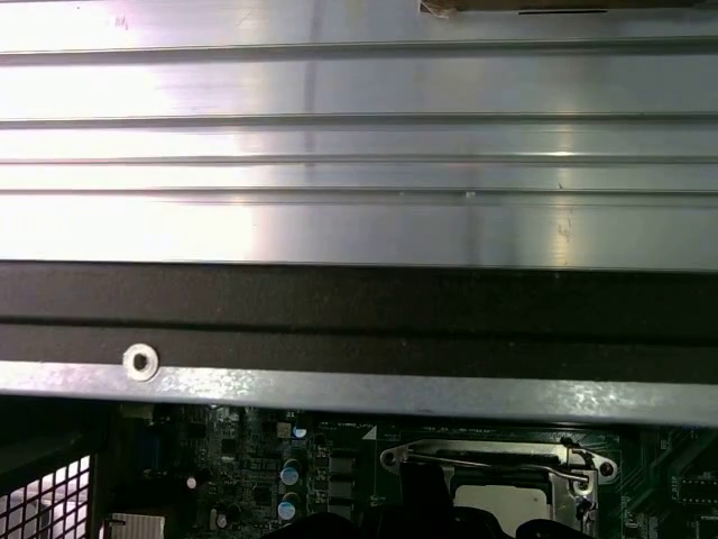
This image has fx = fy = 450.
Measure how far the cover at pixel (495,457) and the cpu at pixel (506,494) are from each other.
They're about 1.7 centimeters apart.
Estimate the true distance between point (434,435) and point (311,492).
Around 6.1 centimeters.
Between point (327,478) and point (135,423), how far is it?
9.1 centimeters or so.
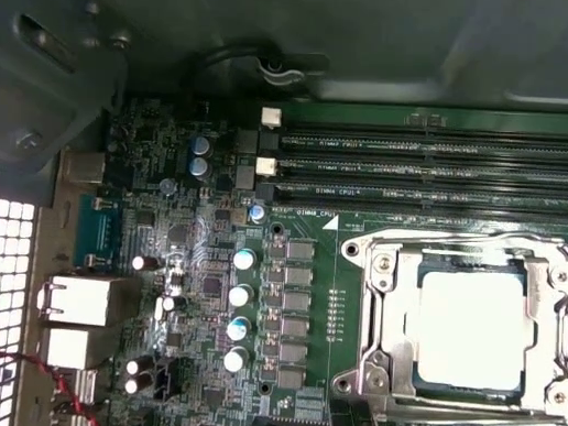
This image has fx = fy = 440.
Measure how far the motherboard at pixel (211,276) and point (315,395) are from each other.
They're about 6.4 centimeters apart.
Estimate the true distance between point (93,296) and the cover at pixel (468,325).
Around 14.4 centimeters.
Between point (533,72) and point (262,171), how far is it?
10.2 centimeters or so.
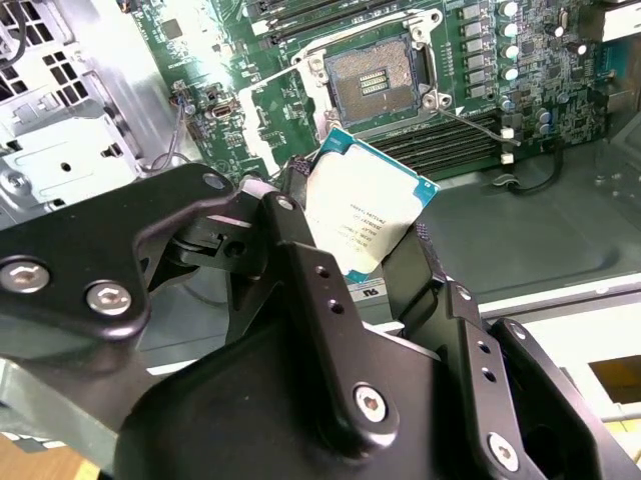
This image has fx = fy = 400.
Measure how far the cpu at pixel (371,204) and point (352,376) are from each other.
They're about 8.8 centimeters apart.
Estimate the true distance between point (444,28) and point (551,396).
Around 24.1 centimeters.
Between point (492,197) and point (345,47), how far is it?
15.0 centimeters or so.
